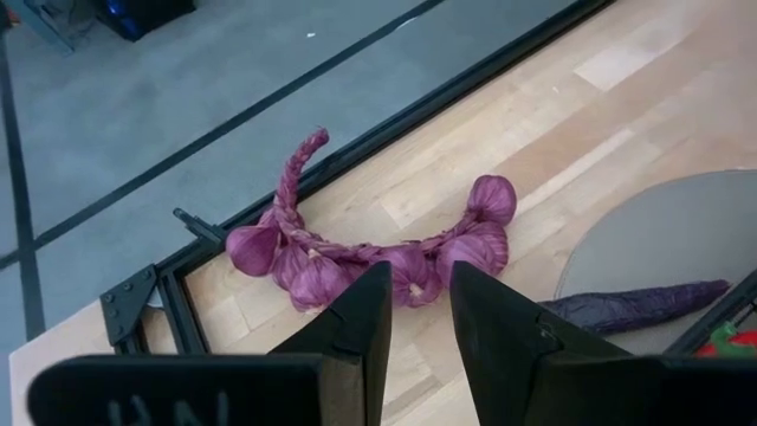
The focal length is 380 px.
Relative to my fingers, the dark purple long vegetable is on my right.
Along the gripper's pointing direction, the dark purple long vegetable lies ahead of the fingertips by 15.9 cm.
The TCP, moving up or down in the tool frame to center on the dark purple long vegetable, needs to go 11.7 cm down.
